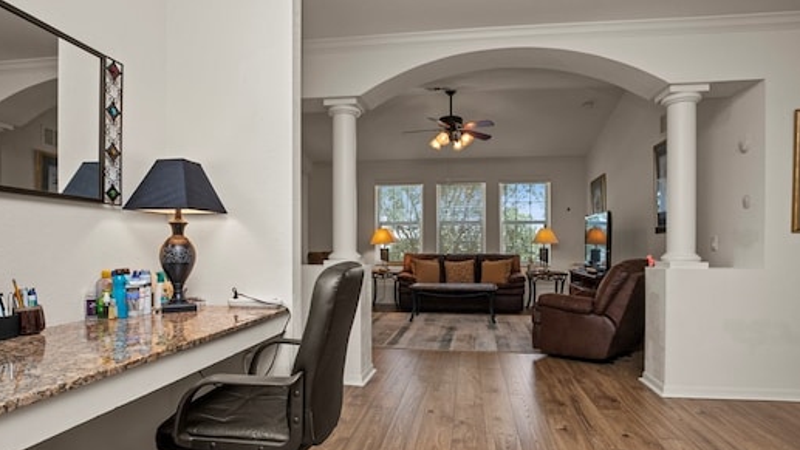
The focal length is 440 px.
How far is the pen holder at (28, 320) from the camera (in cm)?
141.0
